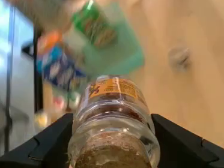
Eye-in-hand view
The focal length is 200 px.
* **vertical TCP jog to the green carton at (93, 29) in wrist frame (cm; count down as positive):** -2.7
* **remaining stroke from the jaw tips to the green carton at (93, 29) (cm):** 42.6
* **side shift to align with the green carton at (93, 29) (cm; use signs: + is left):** 0.8
